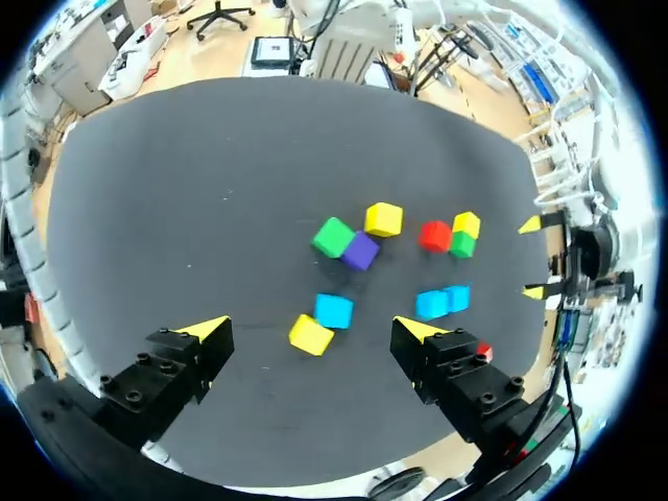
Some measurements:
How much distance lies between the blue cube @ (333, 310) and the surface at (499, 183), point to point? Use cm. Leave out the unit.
43.0

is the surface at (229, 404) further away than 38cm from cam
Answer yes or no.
no

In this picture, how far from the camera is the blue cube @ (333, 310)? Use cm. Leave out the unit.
21.2

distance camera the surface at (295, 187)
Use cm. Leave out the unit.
24.7

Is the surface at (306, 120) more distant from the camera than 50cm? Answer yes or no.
no

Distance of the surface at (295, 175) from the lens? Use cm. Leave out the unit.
24.8

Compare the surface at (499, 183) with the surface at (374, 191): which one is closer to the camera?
surface at (374, 191)

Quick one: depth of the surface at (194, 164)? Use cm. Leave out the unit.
22.3

